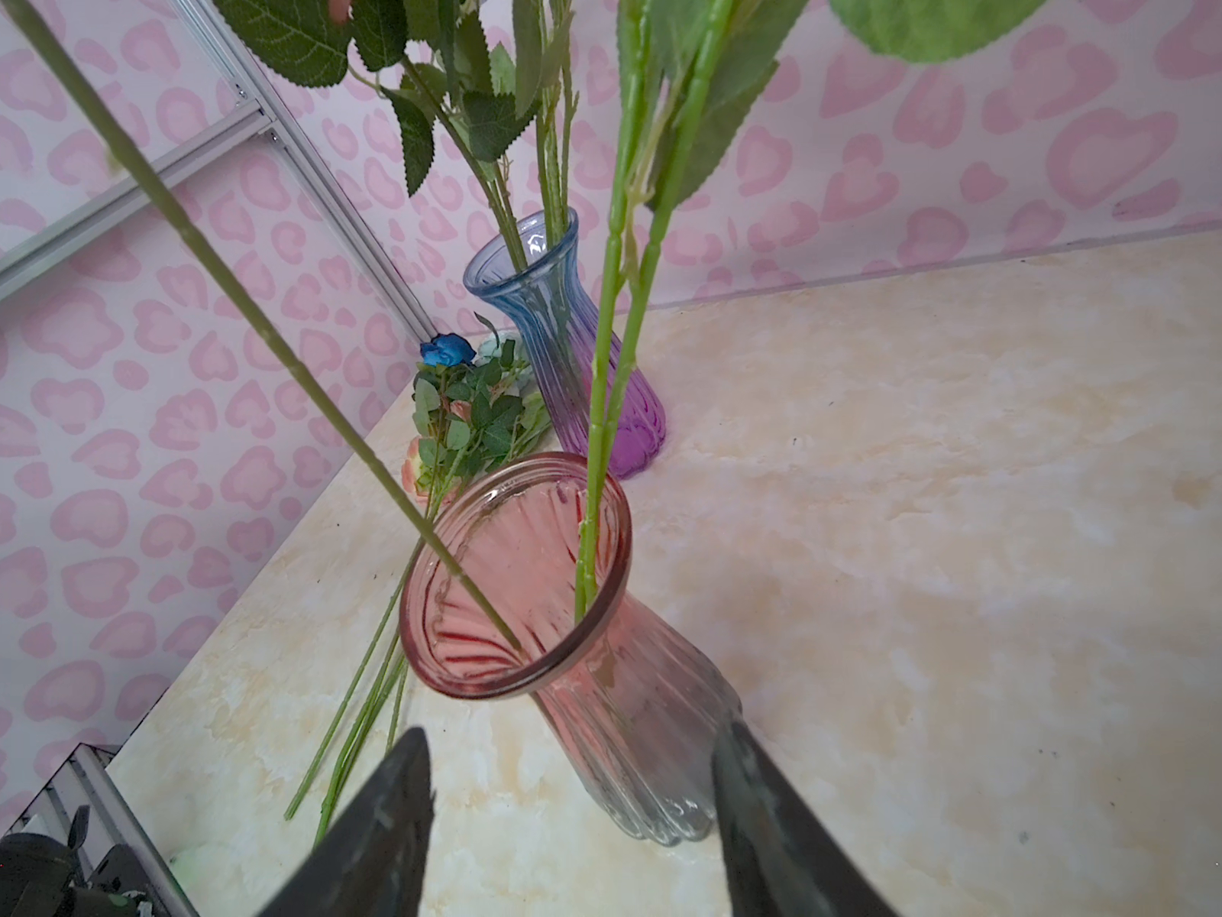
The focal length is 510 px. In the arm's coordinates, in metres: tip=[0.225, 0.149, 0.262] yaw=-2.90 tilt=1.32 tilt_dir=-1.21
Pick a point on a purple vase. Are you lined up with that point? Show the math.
Purple vase: pixel (540, 297)
Spot straight below the gripper: below the image
Gap right in the image ≈ -0.047 m
Gap up in the image ≈ 0.325 m
Image right, in the arm's axes = (cos(yaw), sin(yaw)) = (cos(-2.90), sin(-2.90)) = (-0.971, -0.239)
Image up, in the arm's axes = (-sin(yaw), cos(yaw)) = (0.239, -0.971)
Move = gap right × image right + gap up × image up = -0.047 × (-0.971, -0.239) + 0.325 × (0.239, -0.971) = (0.123, -0.304) m
New position = tip + move = (0.225, 0.149) + (0.123, -0.304) = (0.348, -0.155) m
Distance to move = √(0.123² + (-0.304)²) = 0.328 m
Lined up (within 0.02 m)? 0.328 ≥ 0.02, so no
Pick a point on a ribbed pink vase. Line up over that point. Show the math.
Ribbed pink vase: pixel (632, 663)
Spot straight below the gripper: below the image
Gap right in the image ≈ -0.021 m
Gap up in the image ≈ 0.071 m
Image right, in the arm's axes = (cos(yaw), sin(yaw)) = (cos(-2.90), sin(-2.90)) = (-0.971, -0.239)
Image up, in the arm's axes = (-sin(yaw), cos(yaw)) = (0.239, -0.971)
Move = gap right × image right + gap up × image up = -0.021 × (-0.971, -0.239) + 0.071 × (0.239, -0.971) = (0.037, -0.064) m
New position = tip + move = (0.225, 0.149) + (0.037, -0.064) = (0.262, 0.085) m
Distance to move = √(0.037² + (-0.064)²) = 0.074 m
Lined up before the move (within 0.02 m)? 0.074 ≥ 0.02, so no
